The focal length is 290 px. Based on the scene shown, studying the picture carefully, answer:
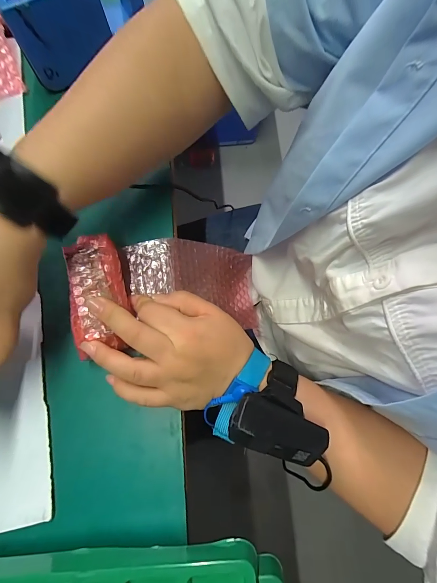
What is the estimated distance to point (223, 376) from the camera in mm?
244

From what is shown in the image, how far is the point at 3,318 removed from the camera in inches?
7.62

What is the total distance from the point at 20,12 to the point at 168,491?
0.451 m

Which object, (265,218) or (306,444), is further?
(265,218)

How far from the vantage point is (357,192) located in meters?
0.192

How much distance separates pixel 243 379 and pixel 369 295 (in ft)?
0.398

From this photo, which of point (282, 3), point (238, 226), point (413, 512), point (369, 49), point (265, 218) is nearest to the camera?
point (369, 49)

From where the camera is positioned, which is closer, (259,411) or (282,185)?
(259,411)

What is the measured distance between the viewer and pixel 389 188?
0.177m

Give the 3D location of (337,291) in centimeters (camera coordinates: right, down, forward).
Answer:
(8.7, 0.0, 21.1)

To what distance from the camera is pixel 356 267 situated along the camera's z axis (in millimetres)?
208

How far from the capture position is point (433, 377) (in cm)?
16.3

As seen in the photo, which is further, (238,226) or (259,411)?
(238,226)

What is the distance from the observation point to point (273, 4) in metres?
0.183

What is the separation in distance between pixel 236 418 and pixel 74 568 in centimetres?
14.1

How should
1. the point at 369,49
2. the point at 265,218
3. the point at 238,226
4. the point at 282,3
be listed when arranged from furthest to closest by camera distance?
1. the point at 238,226
2. the point at 265,218
3. the point at 282,3
4. the point at 369,49

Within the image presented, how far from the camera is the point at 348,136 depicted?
7.16 inches

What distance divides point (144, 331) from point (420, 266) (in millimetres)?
188

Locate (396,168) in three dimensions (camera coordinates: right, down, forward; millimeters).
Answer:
(106, -73, 170)

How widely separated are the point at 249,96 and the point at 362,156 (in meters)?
0.112

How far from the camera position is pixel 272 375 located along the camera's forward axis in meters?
0.254

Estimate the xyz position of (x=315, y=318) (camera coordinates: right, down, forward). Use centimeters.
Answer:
(9.0, 2.5, 26.7)

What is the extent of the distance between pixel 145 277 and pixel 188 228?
34.0 centimetres
